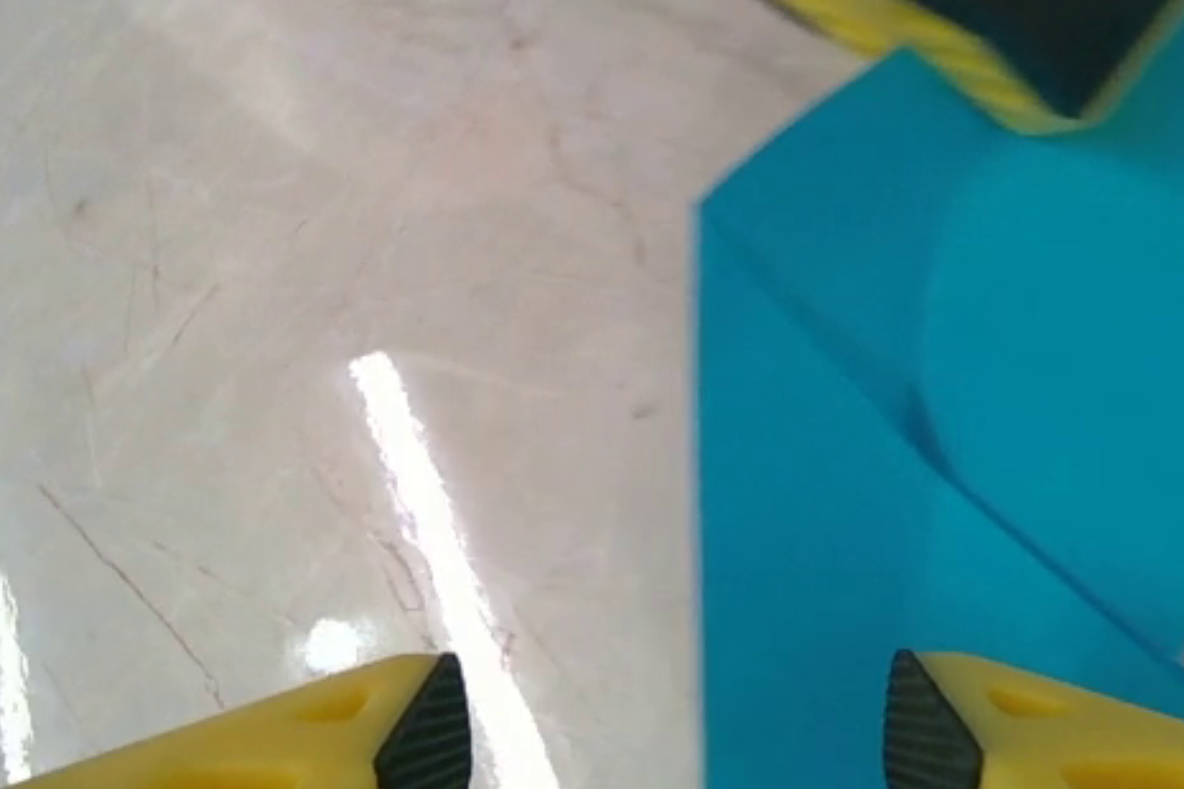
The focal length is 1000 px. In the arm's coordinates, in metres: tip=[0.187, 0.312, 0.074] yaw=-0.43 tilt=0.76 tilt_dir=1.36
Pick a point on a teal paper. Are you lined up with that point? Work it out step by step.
Teal paper: pixel (1024, 388)
Going straight down, the gripper lands at: (757, 671)
Offset right in the picture ≈ 0.042 m
Offset up in the picture ≈ 0.040 m
Picture right, in the arm's axes = (cos(yaw), sin(yaw)) = (cos(-0.43), sin(-0.43)) = (0.909, -0.417)
Picture up, in the arm's axes = (-sin(yaw), cos(yaw)) = (0.417, 0.909)
Move = offset right × picture right + offset up × picture up = 0.042 × (0.909, -0.417) + 0.040 × (0.417, 0.909) = (0.055, 0.019) m
Goal = tip + move = (0.187, 0.312) + (0.055, 0.019) = (0.242, 0.331) m
Distance to move = √(0.055² + 0.019²) = 0.058 m
Lined up (within 0.02 m)? 0.058 ≥ 0.02, so no
